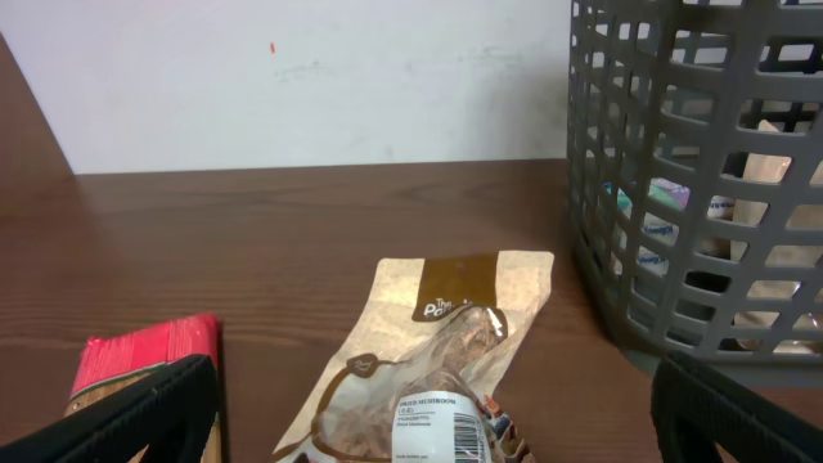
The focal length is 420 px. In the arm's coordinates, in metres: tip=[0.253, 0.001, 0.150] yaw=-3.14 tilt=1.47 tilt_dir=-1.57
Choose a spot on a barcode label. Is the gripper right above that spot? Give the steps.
Barcode label: pixel (467, 426)
Going straight down, the gripper lands: below the picture
Error right in the picture ≈ 0.023 m
Error up in the picture ≈ 0.063 m
Picture right, in the arm's axes = (cos(yaw), sin(yaw)) = (cos(-3.14), sin(-3.14)) = (-1.000, -0.002)
Picture up, in the arm's axes = (-sin(yaw), cos(yaw)) = (0.002, -1.000)
Move = error right * picture right + error up * picture up = 0.023 * (-1.000, -0.002) + 0.063 * (0.002, -1.000) = (-0.023, -0.063) m
Goal = tip + move = (0.253, 0.001) + (-0.023, -0.063) = (0.230, -0.062) m
Length of the move = sqrt((-0.023)^2 + (-0.063)^2) = 0.067 m
Lined up (within 0.02 m)? 0.067 >= 0.02, so no
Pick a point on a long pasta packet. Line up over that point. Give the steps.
Long pasta packet: pixel (401, 407)
Going straight down, the gripper lands: below the picture
Error right in the picture ≈ -0.011 m
Error up in the picture ≈ 0.077 m
Picture right, in the arm's axes = (cos(yaw), sin(yaw)) = (cos(-3.14), sin(-3.14)) = (-1.000, -0.002)
Picture up, in the arm's axes = (-sin(yaw), cos(yaw)) = (0.002, -1.000)
Move = error right * picture right + error up * picture up = -0.011 * (-1.000, -0.002) + 0.077 * (0.002, -1.000) = (0.011, -0.077) m
Goal = tip + move = (0.253, 0.001) + (0.011, -0.077) = (0.264, -0.076) m
Length of the move = sqrt(0.011^2 + (-0.077)^2) = 0.078 m
Lined up before moving (within 0.02 m)? 0.078 >= 0.02, so no
